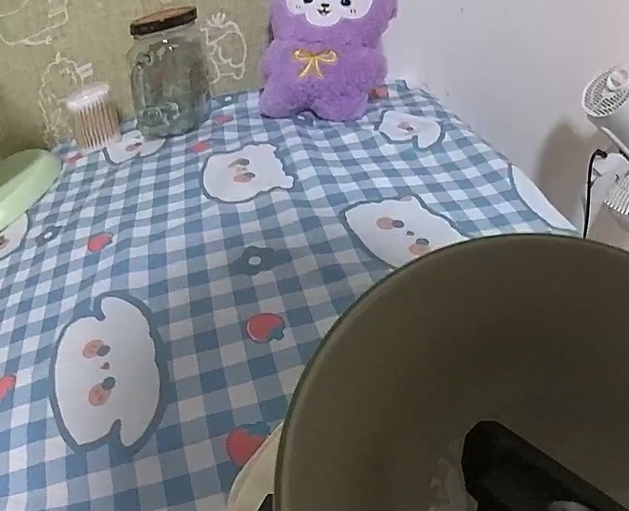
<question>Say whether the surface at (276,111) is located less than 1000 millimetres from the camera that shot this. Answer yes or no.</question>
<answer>yes</answer>
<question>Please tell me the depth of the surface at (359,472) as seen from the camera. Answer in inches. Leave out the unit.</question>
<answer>3.3</answer>
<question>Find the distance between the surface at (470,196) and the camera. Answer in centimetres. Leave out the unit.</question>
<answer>37.8</answer>
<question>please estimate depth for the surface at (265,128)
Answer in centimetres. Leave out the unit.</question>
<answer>48.1</answer>
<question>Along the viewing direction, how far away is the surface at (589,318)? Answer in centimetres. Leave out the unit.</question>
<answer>10.2</answer>
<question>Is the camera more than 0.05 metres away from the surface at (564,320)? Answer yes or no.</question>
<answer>yes</answer>
